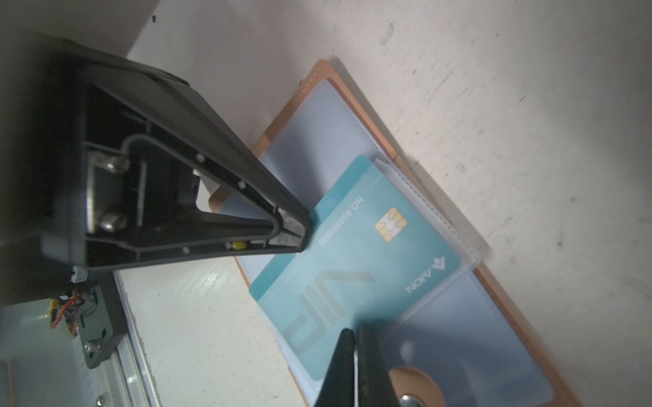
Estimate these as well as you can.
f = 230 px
the spot at pixel (149, 311) distance to camera:
18.3 cm.
the spot at pixel (606, 105) distance to camera:
7.0 cm.
the spot at pixel (279, 138) distance to camera:
12.3 cm.
the spot at pixel (490, 160) distance to camera:
8.2 cm.
the spot at pixel (550, 233) distance to camera:
7.5 cm.
the spot at pixel (542, 293) distance to camera:
7.5 cm.
camera range to the spot at pixel (305, 371):
10.6 cm.
real distance the spot at pixel (550, 233) to the spot at pixel (606, 105):
4.0 cm.
